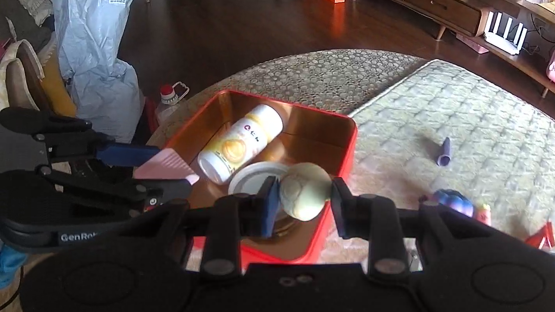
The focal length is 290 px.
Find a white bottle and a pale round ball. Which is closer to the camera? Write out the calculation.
White bottle: at (226, 153), depth: about 29.8 cm
Pale round ball: at (306, 184), depth: about 13.2 cm
Depths: 13.2 < 29.8
Closer: pale round ball
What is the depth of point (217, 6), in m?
2.263
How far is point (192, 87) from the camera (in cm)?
137.7
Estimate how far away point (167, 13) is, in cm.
219.2
